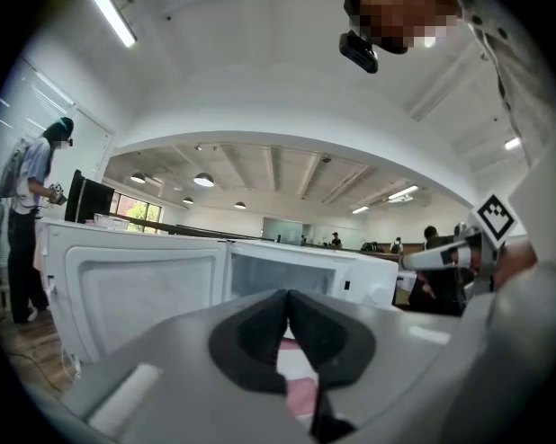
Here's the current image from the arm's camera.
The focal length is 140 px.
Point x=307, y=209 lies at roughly 5.64 m from the camera.
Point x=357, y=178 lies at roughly 3.91 m from the camera.
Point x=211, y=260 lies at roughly 0.30 m from the camera.
